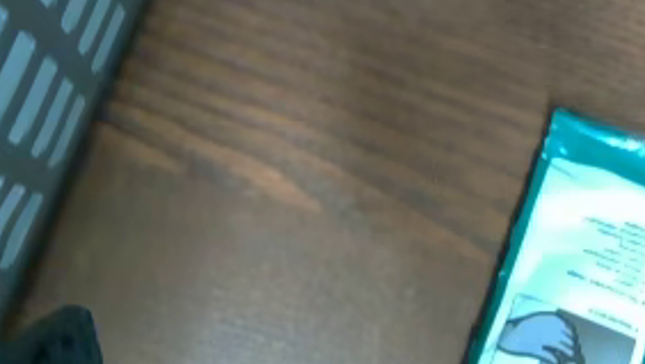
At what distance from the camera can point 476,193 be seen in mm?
319

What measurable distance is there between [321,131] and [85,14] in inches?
4.47

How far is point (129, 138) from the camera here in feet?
1.077

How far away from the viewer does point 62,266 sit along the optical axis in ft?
1.050

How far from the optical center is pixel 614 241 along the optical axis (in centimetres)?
29.8

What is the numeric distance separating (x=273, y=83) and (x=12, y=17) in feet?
0.473

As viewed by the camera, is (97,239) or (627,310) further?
(97,239)

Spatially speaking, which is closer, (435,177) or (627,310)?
(627,310)

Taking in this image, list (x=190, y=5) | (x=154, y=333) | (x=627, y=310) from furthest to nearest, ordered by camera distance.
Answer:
(x=190, y=5)
(x=154, y=333)
(x=627, y=310)

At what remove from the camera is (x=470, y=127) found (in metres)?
0.324

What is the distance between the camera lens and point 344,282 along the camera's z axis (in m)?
0.315

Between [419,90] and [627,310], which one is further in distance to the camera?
[419,90]

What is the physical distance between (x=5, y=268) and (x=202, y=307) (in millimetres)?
76

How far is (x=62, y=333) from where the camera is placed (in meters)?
0.094

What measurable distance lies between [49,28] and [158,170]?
0.111 m

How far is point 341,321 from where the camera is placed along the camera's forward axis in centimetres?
31.2

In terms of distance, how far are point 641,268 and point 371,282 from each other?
0.111 meters

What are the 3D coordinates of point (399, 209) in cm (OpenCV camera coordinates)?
(3.3, 1.1, 31.9)

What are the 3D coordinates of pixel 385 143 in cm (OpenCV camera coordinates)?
(2.8, -1.7, 32.4)

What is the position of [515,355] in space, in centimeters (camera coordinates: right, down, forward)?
(7.6, 6.8, 29.2)

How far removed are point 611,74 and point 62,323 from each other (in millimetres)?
291

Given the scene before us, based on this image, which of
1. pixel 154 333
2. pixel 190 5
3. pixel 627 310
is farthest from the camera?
pixel 190 5

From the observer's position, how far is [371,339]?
1.018ft
